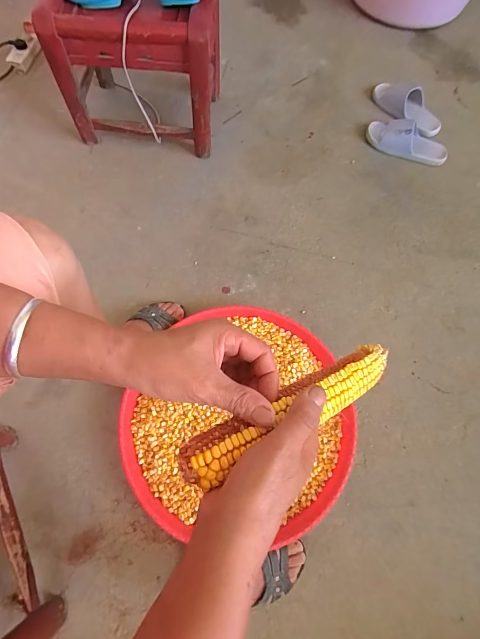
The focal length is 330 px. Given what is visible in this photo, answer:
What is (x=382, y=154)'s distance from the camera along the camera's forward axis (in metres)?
1.01

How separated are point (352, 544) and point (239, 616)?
0.56 meters

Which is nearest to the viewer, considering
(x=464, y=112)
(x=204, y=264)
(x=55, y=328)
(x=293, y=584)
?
(x=55, y=328)

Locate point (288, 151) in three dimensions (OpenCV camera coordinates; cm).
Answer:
(14.9, -52.0, 100.8)

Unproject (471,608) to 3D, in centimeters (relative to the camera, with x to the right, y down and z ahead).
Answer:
(42.5, 53.0, 59.7)

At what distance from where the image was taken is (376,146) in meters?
1.01

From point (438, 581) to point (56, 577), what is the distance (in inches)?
27.81

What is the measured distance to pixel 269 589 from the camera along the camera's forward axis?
1.866 feet

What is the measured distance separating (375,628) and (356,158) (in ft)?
3.76

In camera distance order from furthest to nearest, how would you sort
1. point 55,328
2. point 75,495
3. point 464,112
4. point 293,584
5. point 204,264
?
point 464,112
point 204,264
point 75,495
point 293,584
point 55,328

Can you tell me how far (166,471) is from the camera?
24.81 inches

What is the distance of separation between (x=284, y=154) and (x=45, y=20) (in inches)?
25.28

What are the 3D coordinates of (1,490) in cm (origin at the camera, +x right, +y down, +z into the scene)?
(-42.3, 30.3, 57.7)

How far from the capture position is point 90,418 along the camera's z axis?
27.12 inches

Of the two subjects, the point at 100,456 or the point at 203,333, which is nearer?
the point at 203,333

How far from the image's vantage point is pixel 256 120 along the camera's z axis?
105.2cm

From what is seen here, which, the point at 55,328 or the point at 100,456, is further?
the point at 100,456

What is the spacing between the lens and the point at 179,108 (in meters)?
1.06

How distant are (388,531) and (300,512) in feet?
0.59

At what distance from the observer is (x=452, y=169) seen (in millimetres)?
1004

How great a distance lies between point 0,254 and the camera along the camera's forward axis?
28.1 centimetres

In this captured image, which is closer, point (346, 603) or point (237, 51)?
point (346, 603)

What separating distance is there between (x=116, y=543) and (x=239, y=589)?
1.829 feet
